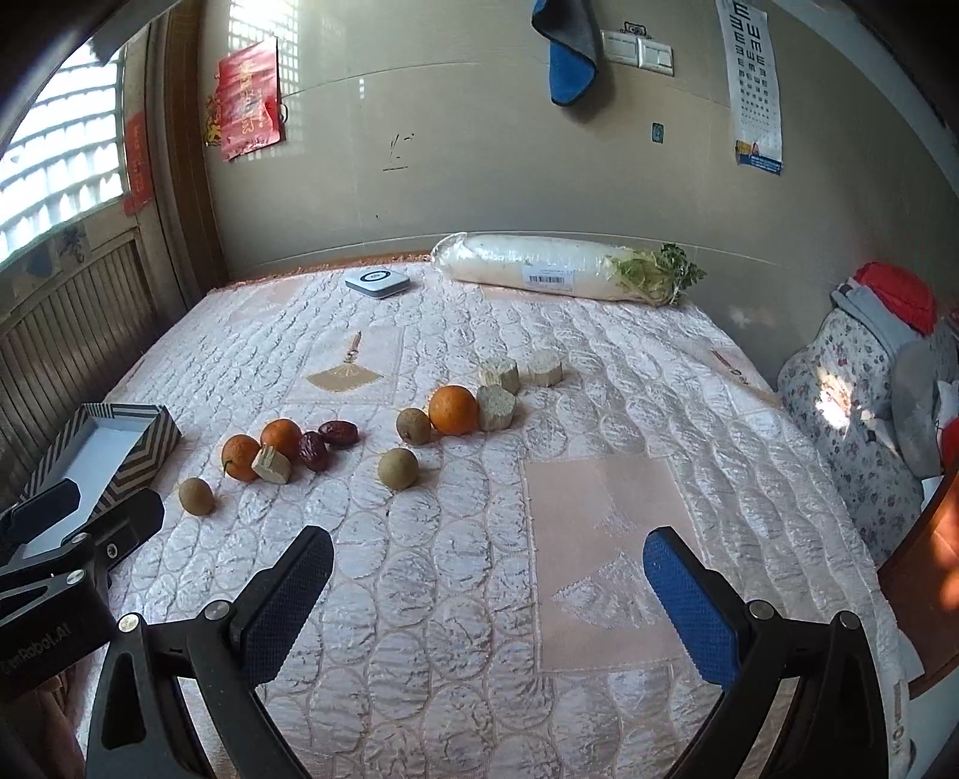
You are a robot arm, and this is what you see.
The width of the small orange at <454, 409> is 3.3 centimetres.
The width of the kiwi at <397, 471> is 2.5 centimetres.
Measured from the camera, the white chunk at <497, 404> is 25.8 centimetres away.
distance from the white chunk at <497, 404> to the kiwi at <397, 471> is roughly 8.6 centimetres
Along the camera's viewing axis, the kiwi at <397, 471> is 21.6 centimetres out.
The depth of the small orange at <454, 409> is 24.1 centimetres.
